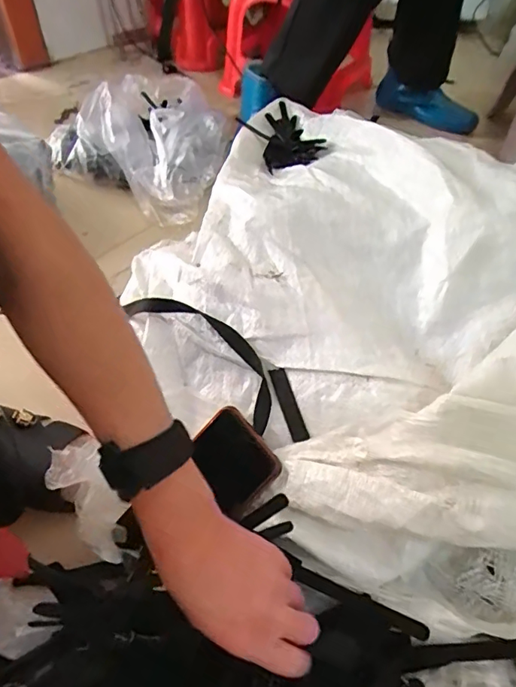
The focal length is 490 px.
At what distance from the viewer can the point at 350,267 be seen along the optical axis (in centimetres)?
49.4

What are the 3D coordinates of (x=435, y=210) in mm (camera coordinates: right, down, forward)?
(179, -133, 492)

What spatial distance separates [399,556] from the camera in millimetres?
356

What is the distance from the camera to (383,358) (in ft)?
1.407

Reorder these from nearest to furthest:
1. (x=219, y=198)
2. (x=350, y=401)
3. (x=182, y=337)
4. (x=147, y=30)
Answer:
1. (x=350, y=401)
2. (x=182, y=337)
3. (x=219, y=198)
4. (x=147, y=30)

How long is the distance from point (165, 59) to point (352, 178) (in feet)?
3.207

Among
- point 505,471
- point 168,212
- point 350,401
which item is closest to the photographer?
point 505,471

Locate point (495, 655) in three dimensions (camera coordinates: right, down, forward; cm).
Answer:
(15.4, 20.2, 31.8)

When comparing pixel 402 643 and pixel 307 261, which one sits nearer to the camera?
pixel 402 643

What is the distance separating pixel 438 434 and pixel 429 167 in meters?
0.300

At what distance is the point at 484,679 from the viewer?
317 mm

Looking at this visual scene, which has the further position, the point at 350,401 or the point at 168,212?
the point at 168,212

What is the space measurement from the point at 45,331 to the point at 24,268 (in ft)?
0.120

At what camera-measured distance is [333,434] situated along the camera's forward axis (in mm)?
383

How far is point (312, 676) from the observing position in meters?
0.330

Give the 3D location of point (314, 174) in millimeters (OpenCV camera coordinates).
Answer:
(68, -202, 583)

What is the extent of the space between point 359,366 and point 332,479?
10.2cm

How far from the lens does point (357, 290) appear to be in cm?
49.0

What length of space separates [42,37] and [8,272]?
1315mm

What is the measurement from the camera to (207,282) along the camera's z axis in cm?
47.8

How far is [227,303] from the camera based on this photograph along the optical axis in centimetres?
46.8

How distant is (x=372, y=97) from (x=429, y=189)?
35.11 inches

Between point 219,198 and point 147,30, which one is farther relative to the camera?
point 147,30
